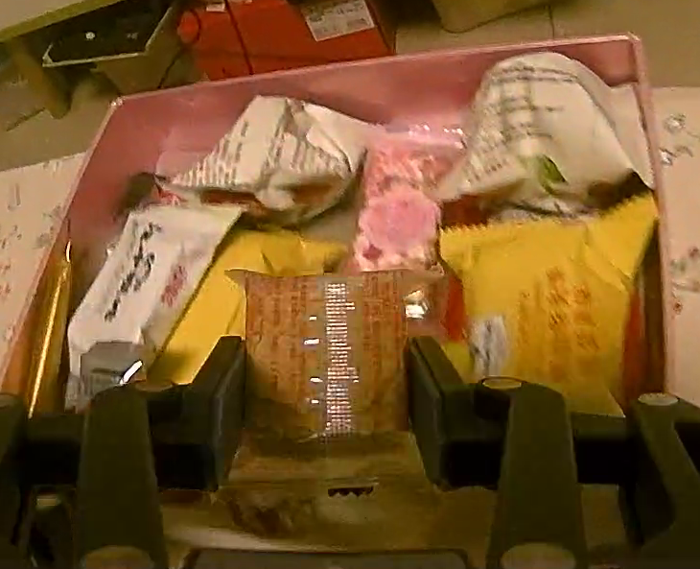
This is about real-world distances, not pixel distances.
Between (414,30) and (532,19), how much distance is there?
0.138 metres

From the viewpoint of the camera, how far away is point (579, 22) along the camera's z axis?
0.713 meters

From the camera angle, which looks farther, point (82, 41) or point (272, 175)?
point (82, 41)

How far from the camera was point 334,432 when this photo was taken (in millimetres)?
131

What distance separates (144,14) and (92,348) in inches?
24.26

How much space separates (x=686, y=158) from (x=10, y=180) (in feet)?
1.215

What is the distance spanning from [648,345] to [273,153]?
152 millimetres

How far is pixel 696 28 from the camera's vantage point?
2.155ft

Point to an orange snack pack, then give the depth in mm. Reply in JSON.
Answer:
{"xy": [328, 355], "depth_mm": 137}

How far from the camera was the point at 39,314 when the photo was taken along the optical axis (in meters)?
0.282

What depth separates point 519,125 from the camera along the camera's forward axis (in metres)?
0.224

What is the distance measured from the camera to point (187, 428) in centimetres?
9.9

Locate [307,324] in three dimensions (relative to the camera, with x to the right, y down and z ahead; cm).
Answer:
(-0.8, 0.8, 14.0)

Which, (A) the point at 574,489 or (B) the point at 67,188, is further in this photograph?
(B) the point at 67,188

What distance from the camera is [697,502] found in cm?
6.6

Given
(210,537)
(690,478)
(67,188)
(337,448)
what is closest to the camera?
(690,478)

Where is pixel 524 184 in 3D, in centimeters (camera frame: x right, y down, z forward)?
(5.7, -3.2, 22.7)

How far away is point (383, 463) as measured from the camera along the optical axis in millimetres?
130
